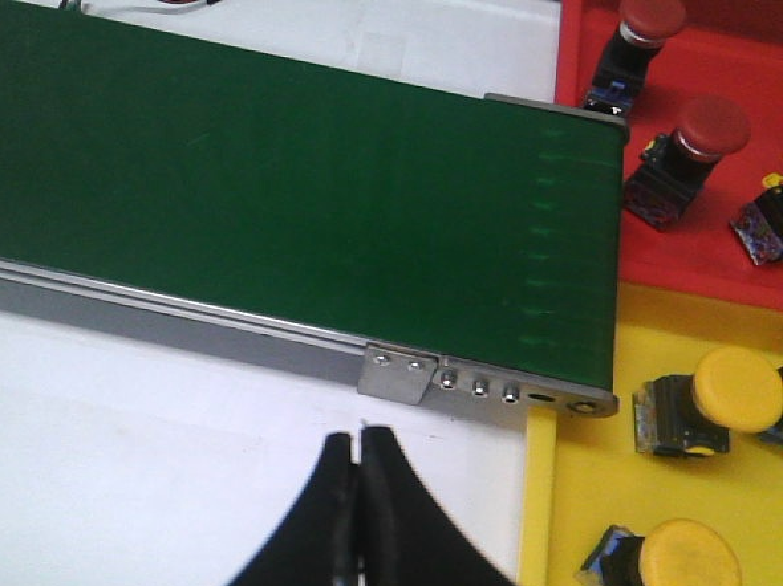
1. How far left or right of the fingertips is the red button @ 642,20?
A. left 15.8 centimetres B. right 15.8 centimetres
B. right 15.8 centimetres
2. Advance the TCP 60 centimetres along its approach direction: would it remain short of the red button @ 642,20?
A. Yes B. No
B. No
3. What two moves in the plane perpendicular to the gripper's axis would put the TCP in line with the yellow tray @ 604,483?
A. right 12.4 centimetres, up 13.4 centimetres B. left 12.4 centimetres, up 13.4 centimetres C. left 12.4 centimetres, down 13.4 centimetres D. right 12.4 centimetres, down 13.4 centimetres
D. right 12.4 centimetres, down 13.4 centimetres
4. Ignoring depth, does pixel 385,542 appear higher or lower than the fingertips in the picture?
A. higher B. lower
B. lower
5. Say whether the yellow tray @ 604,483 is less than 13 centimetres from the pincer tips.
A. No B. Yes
A. No
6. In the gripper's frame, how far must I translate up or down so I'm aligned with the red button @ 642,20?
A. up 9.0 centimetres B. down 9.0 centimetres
A. up 9.0 centimetres
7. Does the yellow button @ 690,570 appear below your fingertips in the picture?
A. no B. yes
B. yes
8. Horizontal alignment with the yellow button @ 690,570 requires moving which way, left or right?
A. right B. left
A. right
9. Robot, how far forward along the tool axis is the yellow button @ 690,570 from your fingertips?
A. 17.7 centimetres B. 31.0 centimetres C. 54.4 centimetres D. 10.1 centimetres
D. 10.1 centimetres
